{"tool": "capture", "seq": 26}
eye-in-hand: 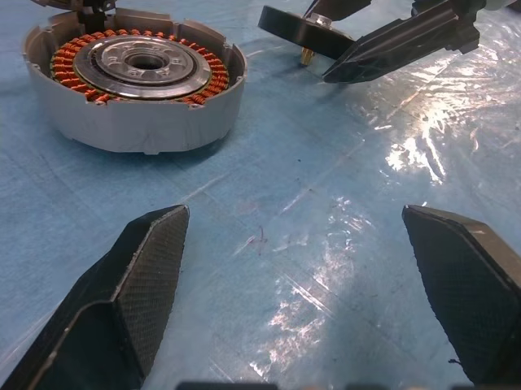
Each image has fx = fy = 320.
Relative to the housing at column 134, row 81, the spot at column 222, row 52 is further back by 3.7 cm.
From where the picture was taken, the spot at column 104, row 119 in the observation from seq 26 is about 11.4 cm away.
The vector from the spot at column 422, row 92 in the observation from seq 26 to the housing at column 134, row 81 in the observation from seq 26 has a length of 21.0 cm.
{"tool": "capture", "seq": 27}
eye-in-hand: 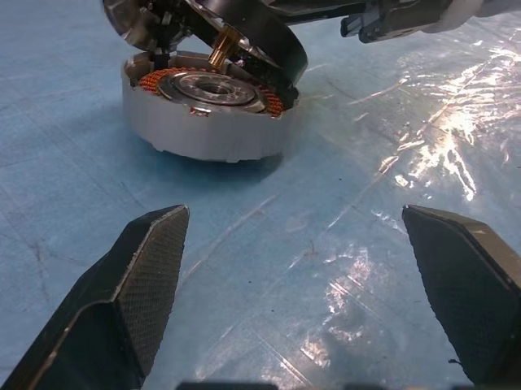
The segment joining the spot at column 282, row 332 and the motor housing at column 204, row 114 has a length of 9.2 cm.
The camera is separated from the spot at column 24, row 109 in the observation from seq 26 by 14.4 cm.
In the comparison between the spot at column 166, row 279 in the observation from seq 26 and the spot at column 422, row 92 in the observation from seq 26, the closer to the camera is the spot at column 166, row 279 in the observation from seq 26.
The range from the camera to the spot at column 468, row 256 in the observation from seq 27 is 7.3 cm.
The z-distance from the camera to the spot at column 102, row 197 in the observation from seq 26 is 11.8 cm.
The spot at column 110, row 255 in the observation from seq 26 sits 6.9 cm from the camera.
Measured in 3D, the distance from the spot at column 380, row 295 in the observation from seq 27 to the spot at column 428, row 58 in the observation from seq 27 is 27.9 cm.
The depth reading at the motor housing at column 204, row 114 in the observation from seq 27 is 13.6 cm.
